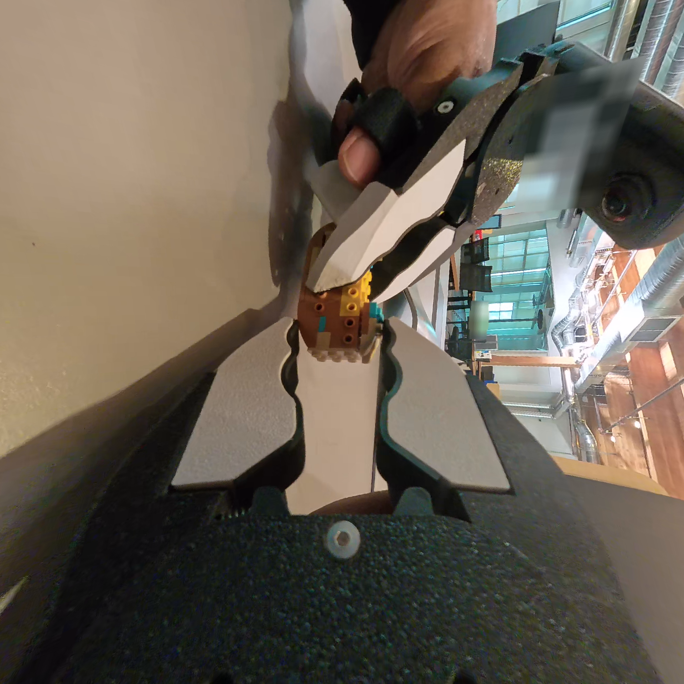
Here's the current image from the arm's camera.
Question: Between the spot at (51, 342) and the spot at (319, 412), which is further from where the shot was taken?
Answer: I think the spot at (319, 412).

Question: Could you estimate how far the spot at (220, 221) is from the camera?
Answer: Its depth is about 0.117 m.

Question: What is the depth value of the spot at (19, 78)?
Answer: Somewhere near 0.067 m.

